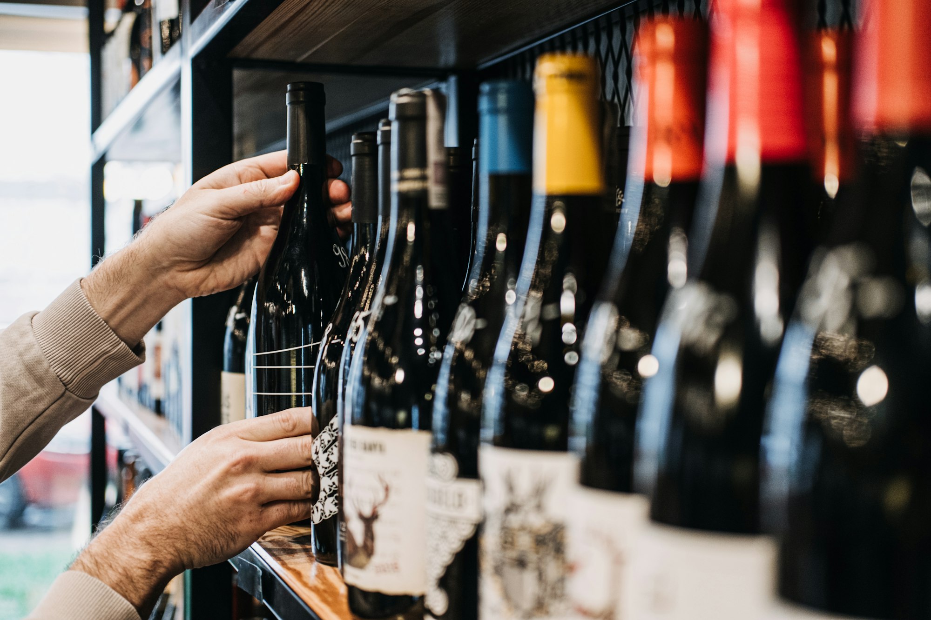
the yellow foil capsule how wide Answer: approximately 29 millimeters
Give me the direct distance from the dark glass bottle body located at (477, 350) to the wine bottle located at (632, 309). Answer: approximately 99 millimeters
Compare the real-world size of the dark glass bottle body located at (477, 350) and the yellow foil capsule. Which is larger? Answer: the dark glass bottle body
how big is the white wine label located at (385, 508) lengthwise Answer: approximately 86 millimeters
Checking: how far is the dark glass bottle body located at (477, 350) from my camera right now? Answer: approximately 651 millimeters
which one is more distant the white wine label located at (385, 508) or the yellow foil capsule Answer: the white wine label
